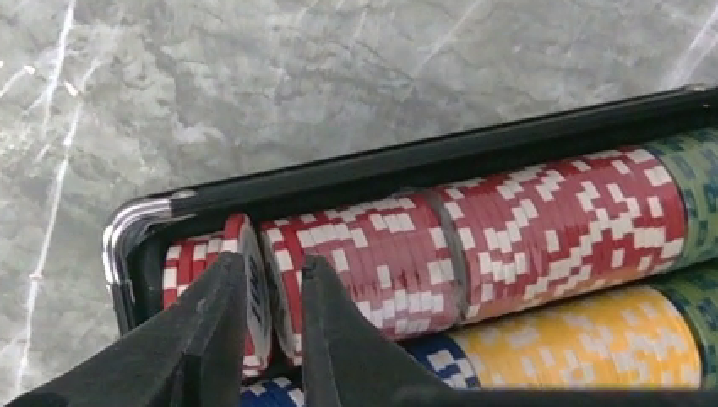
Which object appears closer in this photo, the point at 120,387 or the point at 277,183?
the point at 120,387

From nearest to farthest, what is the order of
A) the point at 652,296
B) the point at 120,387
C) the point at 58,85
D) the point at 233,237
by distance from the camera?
the point at 120,387, the point at 233,237, the point at 58,85, the point at 652,296

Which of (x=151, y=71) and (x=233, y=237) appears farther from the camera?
(x=151, y=71)

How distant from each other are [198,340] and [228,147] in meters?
0.132

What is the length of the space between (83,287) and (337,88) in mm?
98

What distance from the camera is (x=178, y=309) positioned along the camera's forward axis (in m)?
0.107

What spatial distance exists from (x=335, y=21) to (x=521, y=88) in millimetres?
68

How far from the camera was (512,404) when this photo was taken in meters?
0.034

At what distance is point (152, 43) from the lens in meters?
0.212

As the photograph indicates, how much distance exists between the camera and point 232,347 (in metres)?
0.119

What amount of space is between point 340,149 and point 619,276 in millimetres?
90

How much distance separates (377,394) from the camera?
0.079 meters

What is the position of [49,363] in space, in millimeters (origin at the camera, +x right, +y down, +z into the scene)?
(-92, 48, 212)

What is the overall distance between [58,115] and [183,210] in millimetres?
54

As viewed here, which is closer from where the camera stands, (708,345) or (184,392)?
(184,392)

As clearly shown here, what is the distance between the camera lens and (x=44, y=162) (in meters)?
0.206

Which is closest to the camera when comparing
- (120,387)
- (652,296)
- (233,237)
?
(120,387)

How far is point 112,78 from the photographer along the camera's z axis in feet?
0.687

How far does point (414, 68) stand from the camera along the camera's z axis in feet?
0.780

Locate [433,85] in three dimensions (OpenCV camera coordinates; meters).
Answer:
(0.023, -0.039, 0.240)

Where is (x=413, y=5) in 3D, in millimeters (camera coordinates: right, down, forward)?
(17, -64, 236)

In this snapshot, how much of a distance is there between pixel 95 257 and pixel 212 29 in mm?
77

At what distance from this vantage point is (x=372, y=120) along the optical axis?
0.235 meters
